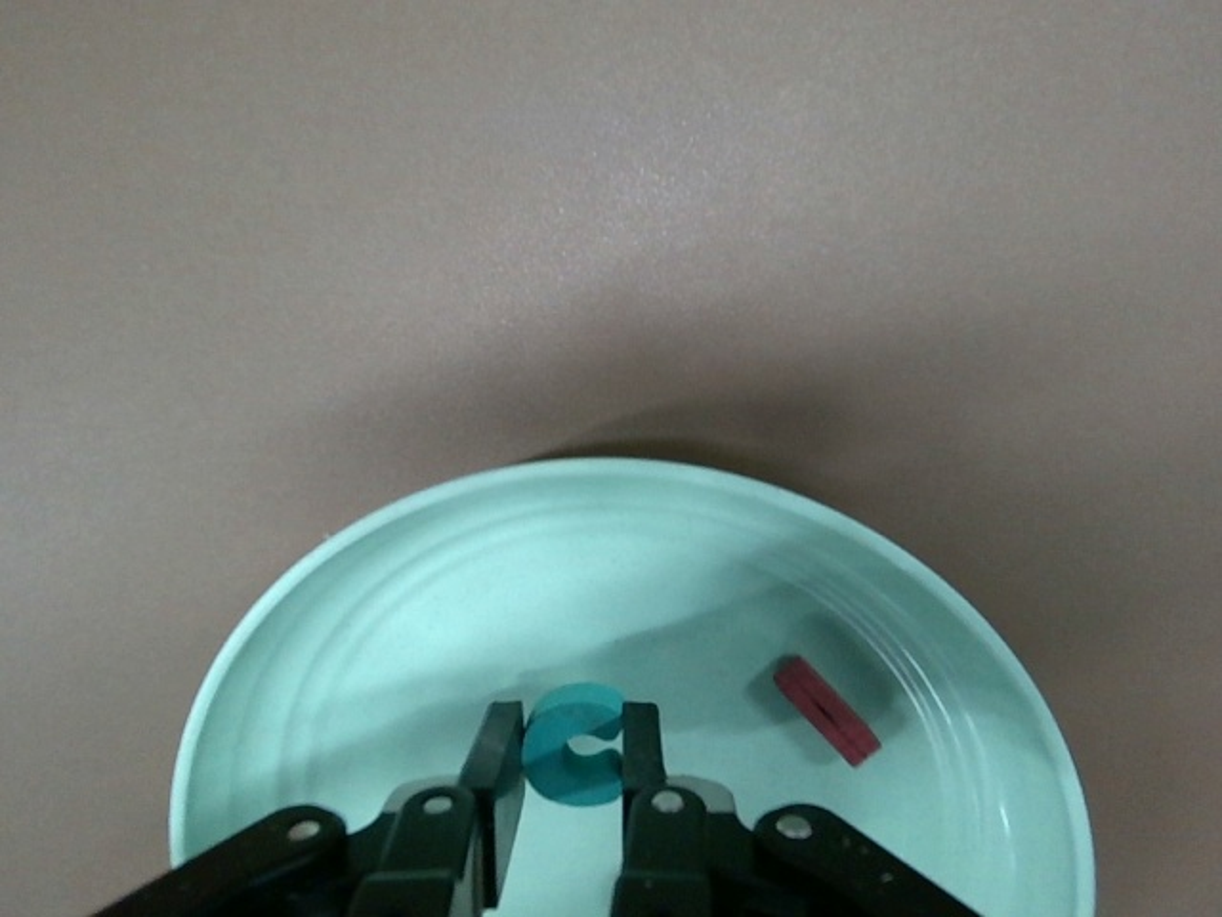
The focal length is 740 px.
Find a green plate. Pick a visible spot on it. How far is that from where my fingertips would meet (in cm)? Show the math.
Where the fingertips would meet: at (570, 746), depth ≈ 16.4 cm
Green plate: at (663, 581), depth ≈ 16.0 cm
Ahead = object depth − fingertip depth = 16.0 − 16.4 = -0.4 cm
Right of the fingertips ≈ 2.0 cm
Down from the fingertips ≈ -3.7 cm
Straight-line distance = √(ahead² + right² + down²) = √((-0.4)² + 2.0² + (-3.7)²) = 4.2 cm
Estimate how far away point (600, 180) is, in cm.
15.3
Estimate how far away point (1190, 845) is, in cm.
17.4
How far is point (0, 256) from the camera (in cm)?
16.5
